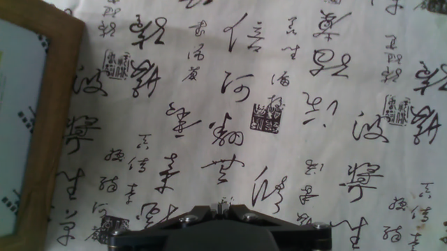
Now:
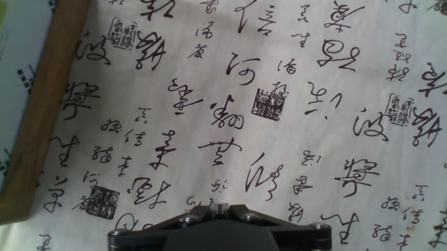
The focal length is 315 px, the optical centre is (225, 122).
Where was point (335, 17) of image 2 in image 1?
[323, 26]
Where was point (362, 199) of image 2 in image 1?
[369, 203]
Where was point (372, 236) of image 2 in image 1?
[383, 238]
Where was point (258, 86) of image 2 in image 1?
[254, 101]
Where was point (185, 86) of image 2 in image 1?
[182, 109]
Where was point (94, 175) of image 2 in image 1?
[103, 205]
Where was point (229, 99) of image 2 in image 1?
[227, 117]
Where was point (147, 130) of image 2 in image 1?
[150, 155]
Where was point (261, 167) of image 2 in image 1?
[265, 181]
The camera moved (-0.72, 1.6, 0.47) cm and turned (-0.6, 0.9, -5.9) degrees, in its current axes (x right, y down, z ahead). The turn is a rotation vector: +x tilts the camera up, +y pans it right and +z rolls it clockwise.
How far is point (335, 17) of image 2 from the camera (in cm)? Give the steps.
In image 1: (323, 26)
Lens distortion: small
Corrected for the turn = (323, 26) rotated by (0.6, -0.9, 5.9) degrees = (327, 33)
Parallax in y = 33 - 17 = 16 px
Pixels from centre = 33 - 122 = -89 px
Depth = (focal length * move down - pixels from centre * move ahead) / parallax = (315 * 1.6 - (-89) * 0.47) / 16 = (504 - (-41.83)) / 16 = 545.83 / 16 = 34.1 cm
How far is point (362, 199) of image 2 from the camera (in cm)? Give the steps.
In image 1: (369, 203)
Lens distortion: small
Corrected for the turn = (369, 203) rotated by (0.6, -0.9, 5.9) degrees = (354, 213)
Parallax in y = 213 - 199 = 14 px
Pixels from centre = 213 - 122 = 91 px
Depth = (focal length * move down - pixels from centre * move ahead) / parallax = (315 * 1.6 - 91 * 0.47) / 14 = (504 - 42.77) / 14 = 461.23 / 14 = 32.9 cm
